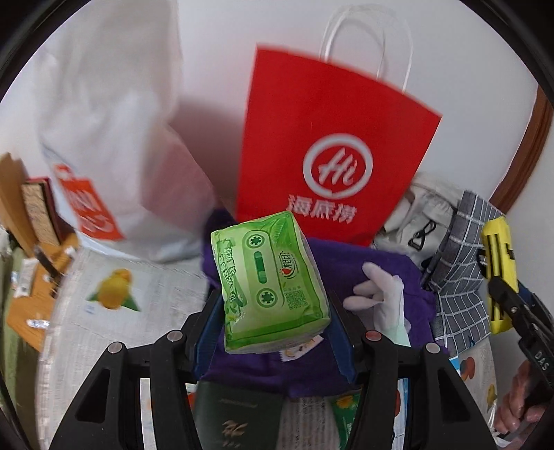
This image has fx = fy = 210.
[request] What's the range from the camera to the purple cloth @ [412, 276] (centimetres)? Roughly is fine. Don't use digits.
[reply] Thirty-one centimetres.
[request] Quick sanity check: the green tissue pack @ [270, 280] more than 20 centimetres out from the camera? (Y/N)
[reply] N.
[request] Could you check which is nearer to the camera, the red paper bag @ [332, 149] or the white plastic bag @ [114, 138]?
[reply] The white plastic bag.
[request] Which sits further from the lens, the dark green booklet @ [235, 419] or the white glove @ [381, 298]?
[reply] The white glove.
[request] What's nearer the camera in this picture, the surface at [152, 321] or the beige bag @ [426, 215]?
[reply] The surface at [152, 321].
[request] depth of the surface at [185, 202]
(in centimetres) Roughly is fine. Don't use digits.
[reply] Twenty-three centimetres.
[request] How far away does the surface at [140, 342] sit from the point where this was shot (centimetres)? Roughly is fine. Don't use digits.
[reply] Twenty centimetres.
